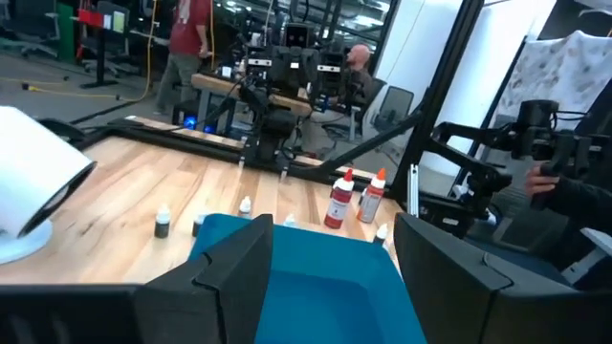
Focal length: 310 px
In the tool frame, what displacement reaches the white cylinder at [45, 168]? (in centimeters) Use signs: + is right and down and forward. -27.9, 4.5, 19.8
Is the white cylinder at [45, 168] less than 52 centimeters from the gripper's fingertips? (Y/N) Y
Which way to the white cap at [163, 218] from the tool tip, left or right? left
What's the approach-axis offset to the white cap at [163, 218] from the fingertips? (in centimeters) 28.9
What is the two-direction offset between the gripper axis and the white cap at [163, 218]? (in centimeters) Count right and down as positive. -21.5, 15.0
